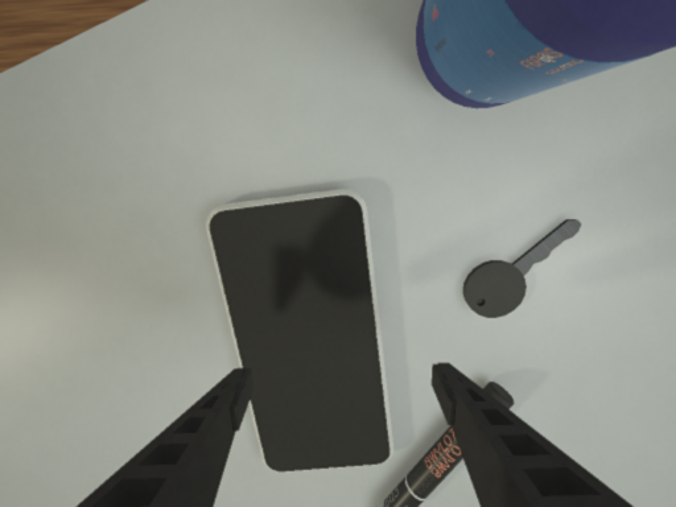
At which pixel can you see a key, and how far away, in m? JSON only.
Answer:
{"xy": [510, 277], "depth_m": 0.154}

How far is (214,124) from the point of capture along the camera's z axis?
143 mm

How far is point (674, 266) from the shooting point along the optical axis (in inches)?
6.03

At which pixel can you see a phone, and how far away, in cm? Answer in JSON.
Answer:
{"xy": [306, 326], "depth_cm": 15.8}

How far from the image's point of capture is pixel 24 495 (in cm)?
20.5

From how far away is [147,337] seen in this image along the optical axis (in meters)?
0.172

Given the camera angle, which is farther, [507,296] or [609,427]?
[609,427]

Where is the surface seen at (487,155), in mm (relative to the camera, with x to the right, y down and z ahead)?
(63, -41, 143)

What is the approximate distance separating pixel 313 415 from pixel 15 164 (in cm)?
17.9

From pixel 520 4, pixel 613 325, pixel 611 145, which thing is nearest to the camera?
pixel 520 4

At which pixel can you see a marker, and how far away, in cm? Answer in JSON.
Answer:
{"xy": [436, 462], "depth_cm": 17.3}

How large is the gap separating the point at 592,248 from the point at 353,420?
0.138 metres

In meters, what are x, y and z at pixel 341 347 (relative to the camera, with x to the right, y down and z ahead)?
(0.002, 0.045, 0.161)

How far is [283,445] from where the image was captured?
17.8 cm

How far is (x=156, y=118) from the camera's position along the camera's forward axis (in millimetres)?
143

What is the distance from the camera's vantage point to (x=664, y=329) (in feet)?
0.530

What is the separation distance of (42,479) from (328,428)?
0.177 meters

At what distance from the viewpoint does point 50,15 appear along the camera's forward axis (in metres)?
0.135
